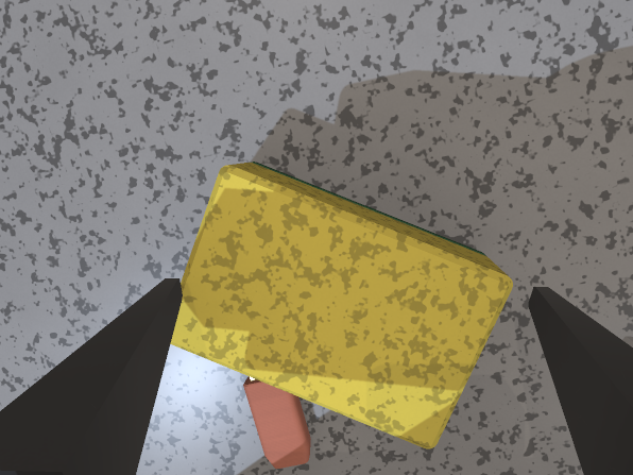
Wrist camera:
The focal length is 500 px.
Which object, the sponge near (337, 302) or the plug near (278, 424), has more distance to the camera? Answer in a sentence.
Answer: The plug is more distant.
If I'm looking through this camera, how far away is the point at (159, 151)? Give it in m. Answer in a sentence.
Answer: It's roughly 0.183 m from the lens.
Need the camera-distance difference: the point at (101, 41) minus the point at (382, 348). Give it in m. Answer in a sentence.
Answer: It's 0.029 m farther away.
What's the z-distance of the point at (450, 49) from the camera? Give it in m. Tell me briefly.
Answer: Maybe 0.167 m.
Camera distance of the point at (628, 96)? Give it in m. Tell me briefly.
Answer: 0.164 m, roughly.
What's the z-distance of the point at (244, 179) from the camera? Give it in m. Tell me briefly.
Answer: Estimated at 0.145 m.
